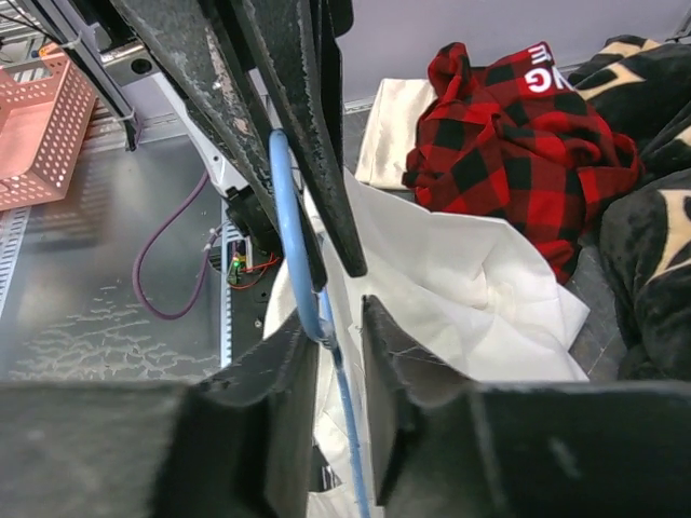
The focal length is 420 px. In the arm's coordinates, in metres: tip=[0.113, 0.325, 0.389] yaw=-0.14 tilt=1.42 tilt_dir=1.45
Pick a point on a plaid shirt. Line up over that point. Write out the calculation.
Plaid shirt: pixel (512, 148)
Going straight down, the gripper lands at: (340, 307)
Offset right in the picture ≈ 0.175 m
Offset up in the picture ≈ 0.309 m
Picture right, in the arm's axes = (cos(yaw), sin(yaw)) = (cos(-0.14), sin(-0.14)) = (0.990, -0.140)
Picture up, in the arm's axes = (-sin(yaw), cos(yaw)) = (0.140, 0.990)
Move = offset right * picture right + offset up * picture up = 0.175 * (0.990, -0.140) + 0.309 * (0.140, 0.990) = (0.217, 0.281) m
Goal = tip + move = (0.113, 0.325) + (0.217, 0.281) = (0.330, 0.606) m
Length of the move = sqrt(0.217^2 + 0.281^2) = 0.355 m
Lined up before the move (within 0.02 m)? 0.355 >= 0.02, so no
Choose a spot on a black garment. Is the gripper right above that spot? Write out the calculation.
Black garment: pixel (646, 226)
Going straight down, the gripper lands at: (340, 307)
Offset right in the picture ≈ 0.294 m
Offset up in the picture ≈ 0.195 m
Picture right, in the arm's axes = (cos(yaw), sin(yaw)) = (cos(-0.14), sin(-0.14)) = (0.990, -0.140)
Picture up, in the arm's axes = (-sin(yaw), cos(yaw)) = (0.140, 0.990)
Move = offset right * picture right + offset up * picture up = 0.294 * (0.990, -0.140) + 0.195 * (0.140, 0.990) = (0.318, 0.152) m
Goal = tip + move = (0.113, 0.325) + (0.318, 0.152) = (0.431, 0.477) m
Length of the move = sqrt(0.318^2 + 0.152^2) = 0.352 m
Lined up (within 0.02 m)? 0.352 >= 0.02, so no
